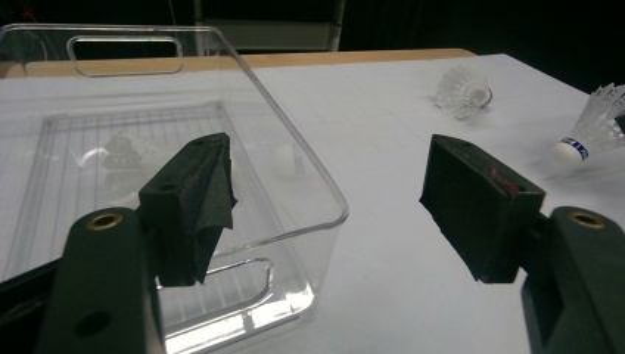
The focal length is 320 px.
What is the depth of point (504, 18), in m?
1.072
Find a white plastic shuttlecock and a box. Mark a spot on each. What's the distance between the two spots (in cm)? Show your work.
White plastic shuttlecock: pixel (463, 93), depth ~ 41.1 cm
Box: pixel (115, 92), depth ~ 33.5 cm
Offset across the image ~ 40.3 cm
Depth offset = 41.1 - 33.5 = 7.6 cm
Distance = sqrt(offset across the image**2 + depth offset**2) = sqrt(40.3**2 + 7.6**2) = 41.0 cm
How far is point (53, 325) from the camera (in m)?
0.048
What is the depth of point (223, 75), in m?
0.303
